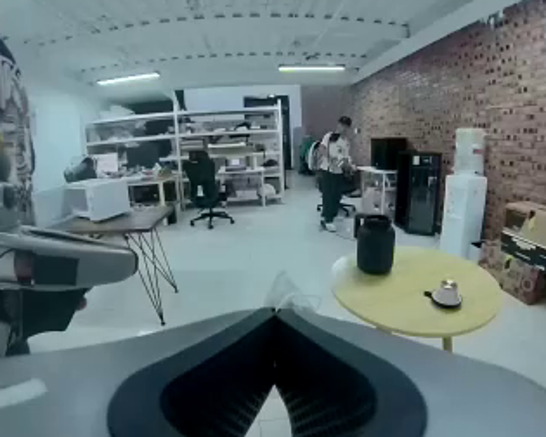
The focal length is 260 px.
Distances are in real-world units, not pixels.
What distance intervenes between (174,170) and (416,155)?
406.5 centimetres

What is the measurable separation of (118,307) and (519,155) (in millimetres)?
3623

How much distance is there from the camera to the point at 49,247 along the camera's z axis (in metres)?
0.14

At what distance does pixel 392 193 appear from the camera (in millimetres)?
3548

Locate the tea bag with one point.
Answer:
[286, 288]

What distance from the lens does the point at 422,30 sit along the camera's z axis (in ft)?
8.62

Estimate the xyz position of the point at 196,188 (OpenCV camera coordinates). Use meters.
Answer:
(-1.107, -0.430, 3.701)

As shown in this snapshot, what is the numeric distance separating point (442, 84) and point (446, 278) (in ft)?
9.45

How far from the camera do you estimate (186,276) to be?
7.982ft

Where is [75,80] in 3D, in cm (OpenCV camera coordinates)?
(-377.5, -251.3, 388.0)

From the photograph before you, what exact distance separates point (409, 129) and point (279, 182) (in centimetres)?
248.4

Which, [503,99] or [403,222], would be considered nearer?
[503,99]

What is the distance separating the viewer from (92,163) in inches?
118.09

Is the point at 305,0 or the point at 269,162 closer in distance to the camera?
the point at 305,0

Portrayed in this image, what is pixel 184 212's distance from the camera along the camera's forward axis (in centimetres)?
465.1

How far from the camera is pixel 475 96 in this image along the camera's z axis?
2.09 metres

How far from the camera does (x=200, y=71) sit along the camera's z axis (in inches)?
174.46

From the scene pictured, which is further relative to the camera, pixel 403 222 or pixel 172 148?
pixel 172 148
